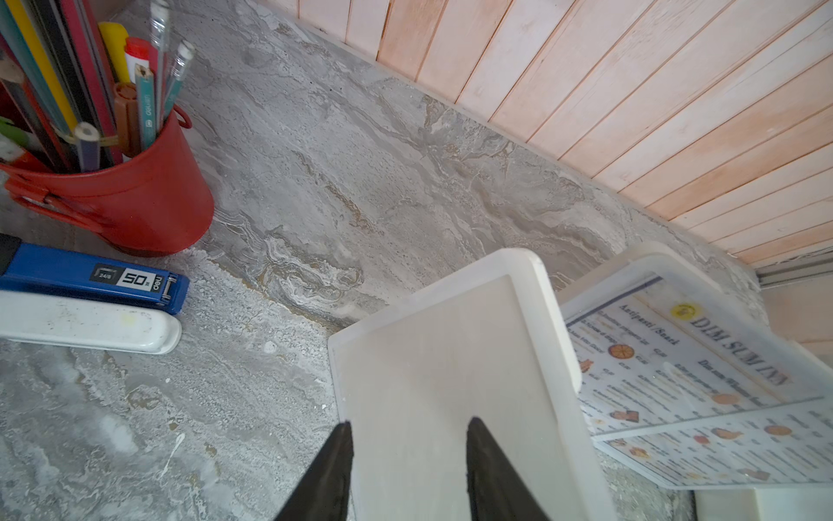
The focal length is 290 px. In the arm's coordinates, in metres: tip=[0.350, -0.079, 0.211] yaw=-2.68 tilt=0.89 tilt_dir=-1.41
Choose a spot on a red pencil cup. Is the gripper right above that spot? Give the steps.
Red pencil cup: pixel (135, 194)
Going straight down, the gripper lands at: (339, 404)
Offset right in the picture ≈ -0.147 m
Offset up in the picture ≈ 0.122 m
Picture right, in the arm's axes = (cos(yaw), sin(yaw)) = (cos(-2.68), sin(-2.68)) = (-0.895, -0.445)
Picture up, in the arm's axes = (-sin(yaw), cos(yaw)) = (0.445, -0.895)
Move = offset right * picture right + offset up * picture up = -0.147 * (-0.895, -0.445) + 0.122 * (0.445, -0.895) = (0.186, -0.044) m
Goal = tip + move = (0.350, -0.079) + (0.186, -0.044) = (0.536, -0.123) m
Distance to move = sqrt(0.186^2 + (-0.044)^2) = 0.191 m
Lined up (within 0.02 m)? 0.191 >= 0.02, so no
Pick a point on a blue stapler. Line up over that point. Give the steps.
Blue stapler: pixel (90, 279)
Going straight down, the gripper lands at: (339, 404)
Offset right in the picture ≈ -0.181 m
Offset up in the picture ≈ 0.080 m
Picture right, in the arm's axes = (cos(yaw), sin(yaw)) = (cos(-2.68), sin(-2.68)) = (-0.895, -0.445)
Picture up, in the arm's axes = (-sin(yaw), cos(yaw)) = (0.445, -0.895)
Move = offset right * picture right + offset up * picture up = -0.181 * (-0.895, -0.445) + 0.080 * (0.445, -0.895) = (0.198, 0.009) m
Goal = tip + move = (0.350, -0.079) + (0.198, 0.009) = (0.548, -0.070) m
Distance to move = sqrt(0.198^2 + 0.009^2) = 0.198 m
Lined up to begin with (within 0.02 m)? 0.198 >= 0.02, so no
